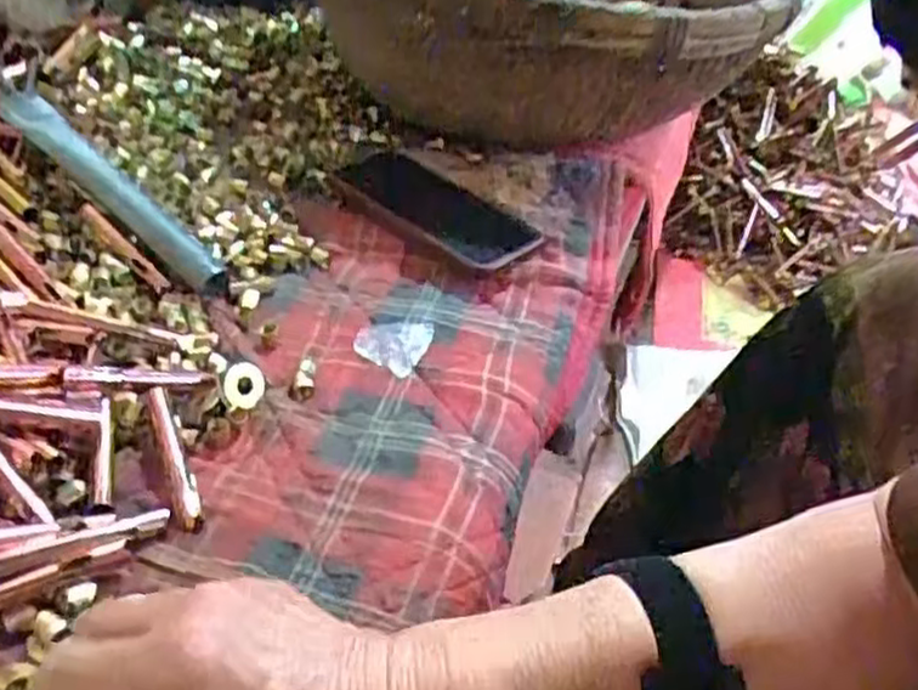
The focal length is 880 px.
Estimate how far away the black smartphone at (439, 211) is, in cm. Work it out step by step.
Edges: (350, 162), (522, 258)
True size across the line of sight ~ 14.4 cm
Apparent size = sqrt((522 - 350)**2 + (258 - 162)**2) = 197 px
Distance from the camera = focal length * true size / apparent size = 880 * 14.4 / 197 = 64.3 cm
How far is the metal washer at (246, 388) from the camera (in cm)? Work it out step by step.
Edges: (243, 361), (243, 410)
True size across the line of sight ~ 2.7 cm
Apparent size = 410 - 361 = 49 px
Distance from the camera = focal length * true size / apparent size = 880 * 2.7 / 49 = 48.5 cm
